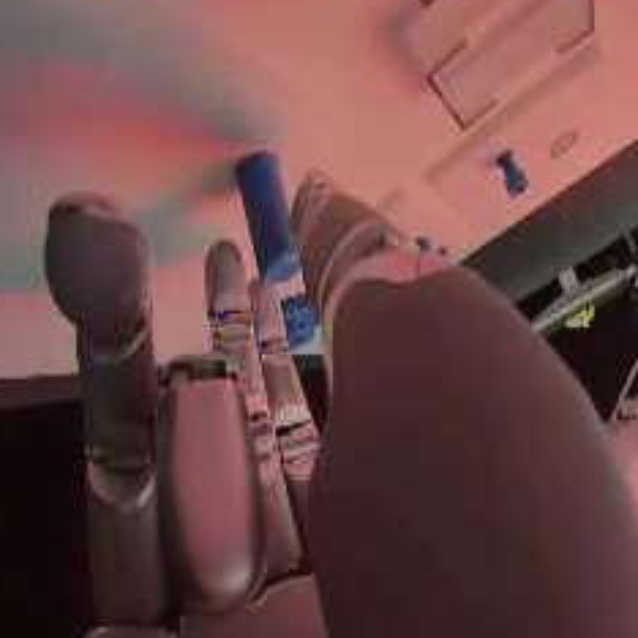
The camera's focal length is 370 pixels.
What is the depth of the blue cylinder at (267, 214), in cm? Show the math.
Real size: about 4.0 cm
Endpoints: (254, 153), (282, 278)
Size in the image = sqrt((282 - 254)^2 + (278 - 153)^2) = 128 px
Depth = focal length * real size / size in the image = 370 * 4.0 / 128 = 11.6 cm
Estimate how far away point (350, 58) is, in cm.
11.5
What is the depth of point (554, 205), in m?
0.322
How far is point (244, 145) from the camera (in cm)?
12.7
